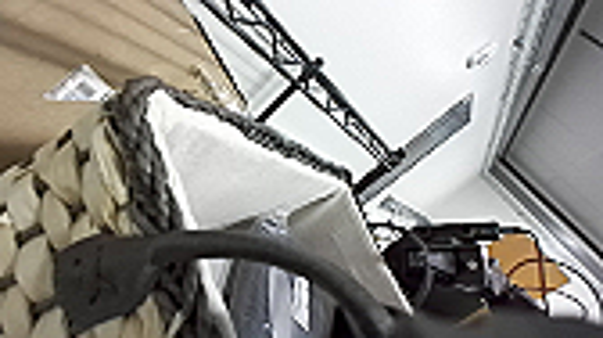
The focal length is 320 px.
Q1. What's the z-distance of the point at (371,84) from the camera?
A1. Its depth is about 105.4 cm.

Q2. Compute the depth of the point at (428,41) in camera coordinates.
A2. Estimated at 104.4 cm.

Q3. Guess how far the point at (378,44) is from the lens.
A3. It's roughly 92.4 cm from the lens.

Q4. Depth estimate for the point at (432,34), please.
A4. Approximately 103.0 cm.

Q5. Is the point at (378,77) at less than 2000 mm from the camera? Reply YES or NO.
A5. YES.

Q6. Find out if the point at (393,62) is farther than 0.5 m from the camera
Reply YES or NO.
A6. YES.

